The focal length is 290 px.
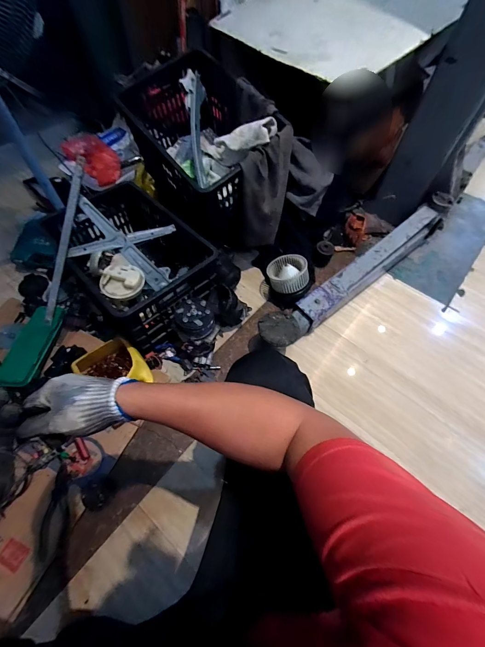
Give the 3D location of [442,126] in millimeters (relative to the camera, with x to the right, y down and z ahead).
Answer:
(714, -703, 1027)

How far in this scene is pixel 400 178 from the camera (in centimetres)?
121.1

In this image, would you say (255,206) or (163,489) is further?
(255,206)

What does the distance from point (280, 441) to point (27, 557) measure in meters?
0.757

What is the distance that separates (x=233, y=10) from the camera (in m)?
1.268

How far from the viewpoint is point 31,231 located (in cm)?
107.7

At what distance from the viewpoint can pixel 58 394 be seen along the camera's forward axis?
1.096ft

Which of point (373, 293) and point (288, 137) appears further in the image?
point (373, 293)

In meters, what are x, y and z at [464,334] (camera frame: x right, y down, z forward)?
(0.842, 0.043, 1.091)

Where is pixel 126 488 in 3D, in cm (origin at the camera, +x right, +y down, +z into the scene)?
(-30.3, 43.1, 75.6)

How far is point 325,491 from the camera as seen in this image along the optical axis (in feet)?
0.798

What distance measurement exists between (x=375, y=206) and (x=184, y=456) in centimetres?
131.5

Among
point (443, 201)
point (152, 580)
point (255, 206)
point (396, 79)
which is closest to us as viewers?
point (152, 580)

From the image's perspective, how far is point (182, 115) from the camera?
114.2 cm

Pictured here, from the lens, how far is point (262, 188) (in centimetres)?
88.1

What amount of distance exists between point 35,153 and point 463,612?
4.989 feet

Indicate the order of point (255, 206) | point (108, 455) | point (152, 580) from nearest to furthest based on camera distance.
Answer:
point (152, 580)
point (108, 455)
point (255, 206)

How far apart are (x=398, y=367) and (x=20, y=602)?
1196 mm

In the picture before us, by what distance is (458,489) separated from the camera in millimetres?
838

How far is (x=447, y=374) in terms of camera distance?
1036mm

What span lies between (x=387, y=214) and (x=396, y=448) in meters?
1.009

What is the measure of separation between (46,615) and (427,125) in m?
1.804

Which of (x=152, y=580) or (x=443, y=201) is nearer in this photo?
(x=152, y=580)
